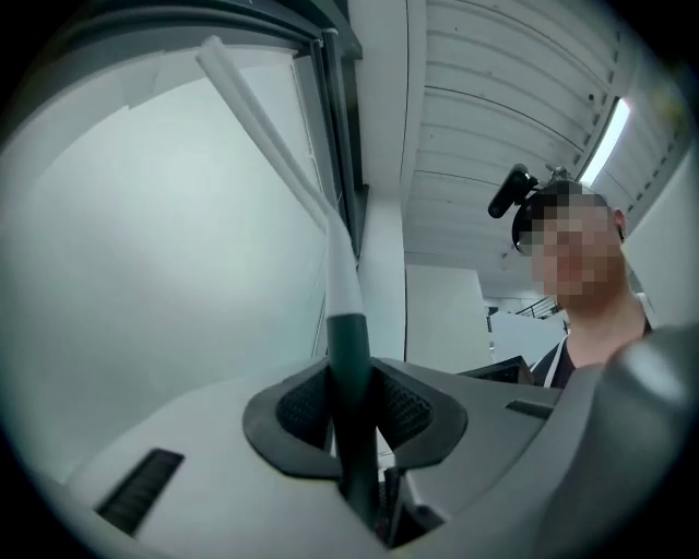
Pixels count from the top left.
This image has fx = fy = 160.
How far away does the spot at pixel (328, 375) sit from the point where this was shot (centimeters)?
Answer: ~8.7 cm
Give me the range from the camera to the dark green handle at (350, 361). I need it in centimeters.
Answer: ~8.4 cm
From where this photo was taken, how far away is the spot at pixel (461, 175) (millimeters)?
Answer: ~1185 mm
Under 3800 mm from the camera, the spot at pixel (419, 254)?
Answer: yes
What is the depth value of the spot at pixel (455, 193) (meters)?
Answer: ~1.361 m
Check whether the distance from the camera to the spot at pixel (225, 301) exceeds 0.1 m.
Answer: yes
